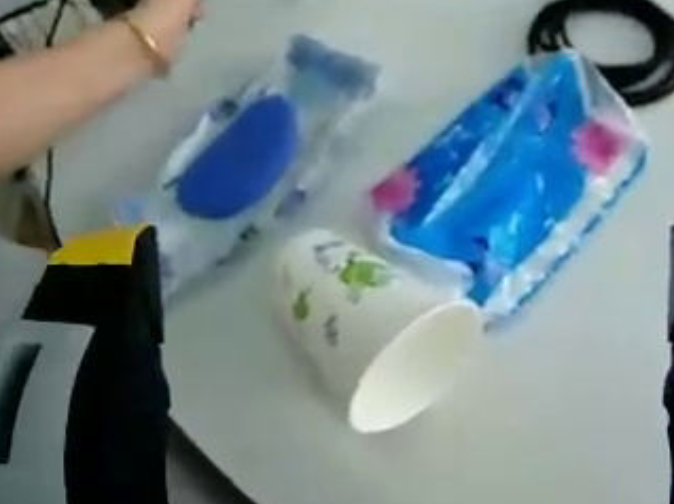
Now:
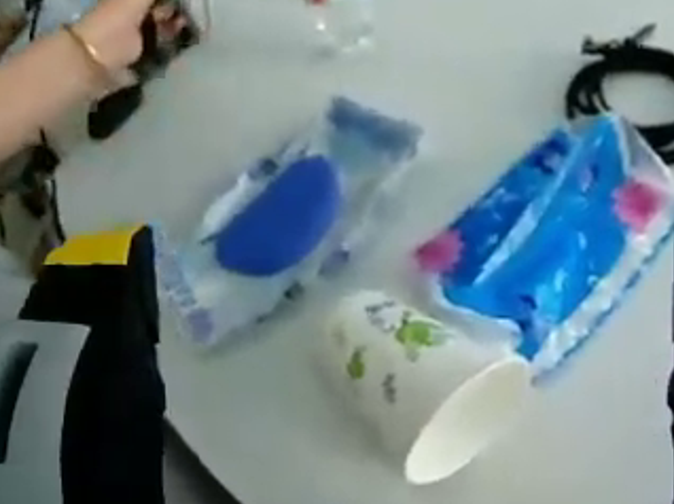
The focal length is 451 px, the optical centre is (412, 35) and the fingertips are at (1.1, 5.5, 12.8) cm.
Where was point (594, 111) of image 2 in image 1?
[555, 48]
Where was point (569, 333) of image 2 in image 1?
[524, 278]
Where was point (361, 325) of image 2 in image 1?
[306, 264]
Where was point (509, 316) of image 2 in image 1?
[460, 258]
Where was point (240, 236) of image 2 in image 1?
[200, 178]
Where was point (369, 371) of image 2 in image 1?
[313, 312]
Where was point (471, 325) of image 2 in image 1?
[419, 265]
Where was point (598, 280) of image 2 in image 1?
[555, 224]
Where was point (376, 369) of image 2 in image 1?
[319, 310]
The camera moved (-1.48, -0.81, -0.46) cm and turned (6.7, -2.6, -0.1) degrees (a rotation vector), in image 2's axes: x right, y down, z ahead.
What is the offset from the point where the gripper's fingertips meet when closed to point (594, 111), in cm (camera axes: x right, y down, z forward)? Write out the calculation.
Same point in image 1: (555, 48)
Lens distortion: too large to triangulate
Estimated depth ≈ 27.8 cm
Right of the camera ≈ 12.1 cm
Down from the camera ≈ 5.0 cm
Offset = (right, down, depth) - fingertips = (12.1, 5.0, 27.8) - (1.1, 5.5, 12.8) = (11.0, -0.5, 15.0) cm
Between the fingers? no
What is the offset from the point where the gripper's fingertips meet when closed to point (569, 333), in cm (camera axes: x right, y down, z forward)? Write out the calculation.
Same point in image 1: (524, 278)
Lens distortion: too large to triangulate
Estimated depth ≈ 16.7 cm
Right of the camera ≈ 7.3 cm
Down from the camera ≈ 13.9 cm
Offset = (right, down, depth) - fingertips = (7.3, 13.9, 16.7) - (1.1, 5.5, 12.8) = (6.2, 8.4, 3.9) cm
Between the fingers? no
